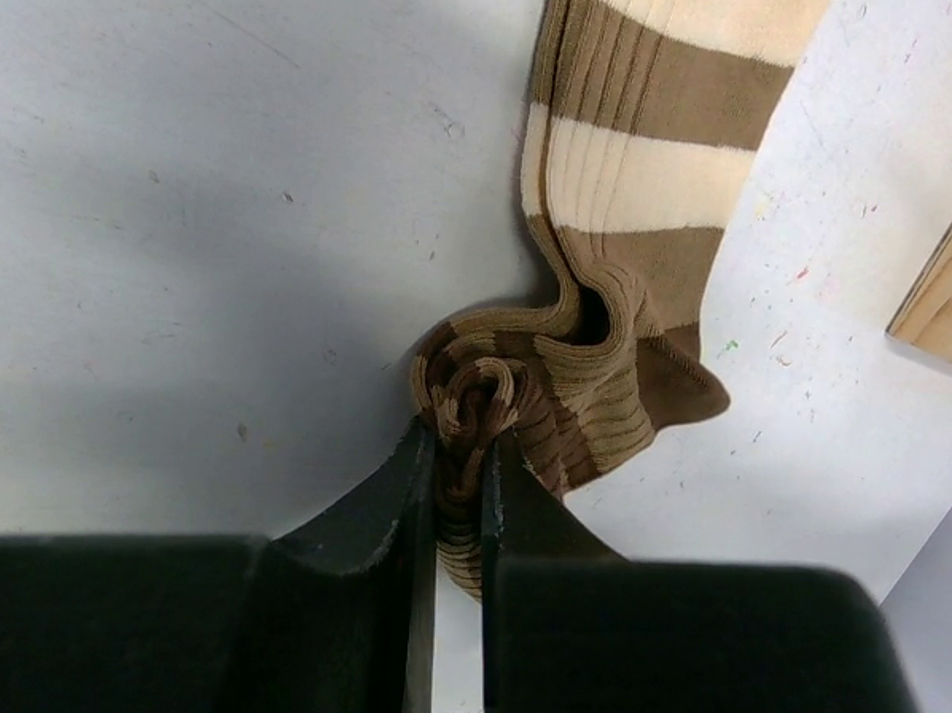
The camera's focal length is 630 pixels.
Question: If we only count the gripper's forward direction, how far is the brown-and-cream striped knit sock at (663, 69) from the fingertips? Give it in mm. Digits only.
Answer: 62

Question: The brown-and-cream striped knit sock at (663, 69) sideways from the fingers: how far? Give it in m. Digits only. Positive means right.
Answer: +0.045

